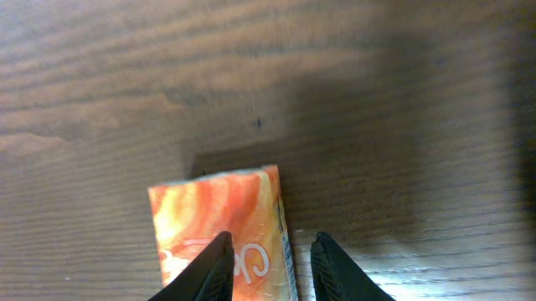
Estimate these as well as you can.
[INFO] the orange pack L/R: left
